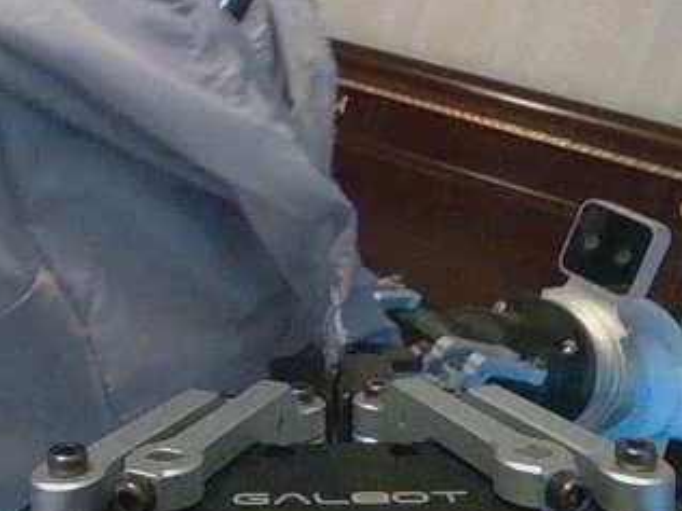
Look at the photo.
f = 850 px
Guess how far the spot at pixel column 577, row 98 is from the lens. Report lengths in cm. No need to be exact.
179
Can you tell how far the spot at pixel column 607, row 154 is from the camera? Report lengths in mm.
1713
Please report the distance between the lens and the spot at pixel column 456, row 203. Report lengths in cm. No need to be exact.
183
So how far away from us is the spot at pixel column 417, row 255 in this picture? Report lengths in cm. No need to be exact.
186
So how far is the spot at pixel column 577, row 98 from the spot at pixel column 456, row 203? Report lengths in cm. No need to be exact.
33
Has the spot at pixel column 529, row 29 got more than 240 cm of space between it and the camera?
no
